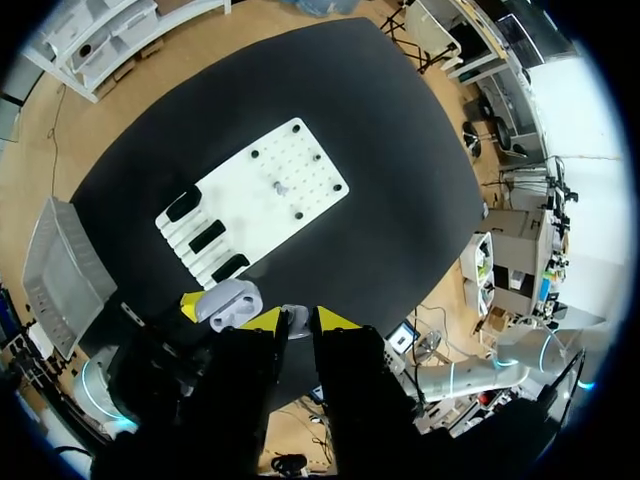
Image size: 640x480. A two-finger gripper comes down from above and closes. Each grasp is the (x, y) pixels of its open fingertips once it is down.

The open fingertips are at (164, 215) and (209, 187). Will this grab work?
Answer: Yes

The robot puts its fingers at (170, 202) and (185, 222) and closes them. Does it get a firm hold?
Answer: Yes

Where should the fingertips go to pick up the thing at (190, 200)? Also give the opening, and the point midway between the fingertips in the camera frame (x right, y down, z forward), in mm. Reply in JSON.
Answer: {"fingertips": [[178, 192], [196, 217]], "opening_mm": 50, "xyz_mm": [-182, -44, 286]}

